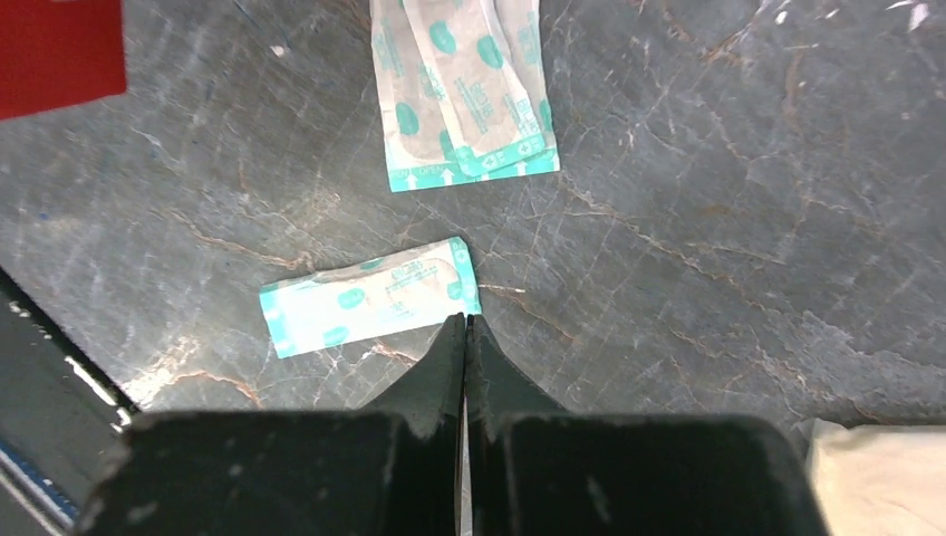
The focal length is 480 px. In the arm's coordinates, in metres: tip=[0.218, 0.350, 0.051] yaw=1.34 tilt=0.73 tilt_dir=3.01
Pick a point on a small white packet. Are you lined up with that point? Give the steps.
Small white packet: at (392, 295)
Going straight down, the gripper lands at: (476, 295)
Offset right in the picture ≈ -0.034 m
Offset up in the picture ≈ -0.001 m
Picture right, in the arm's axes = (cos(yaw), sin(yaw)) = (cos(1.34), sin(1.34)) = (0.229, 0.973)
Picture up, in the arm's axes = (-sin(yaw), cos(yaw)) = (-0.973, 0.229)
Move = offset right × picture right + offset up × picture up = -0.034 × (0.229, 0.973) + (-0.001) × (-0.973, 0.229) = (-0.007, -0.033) m
Target = tip + move = (0.218, 0.350) + (-0.007, -0.033) = (0.211, 0.317) m
Length of the move = √((-0.007)² + (-0.033)²) = 0.034 m
Lined up (within 0.02 m)? 0.034 ≥ 0.02, so no
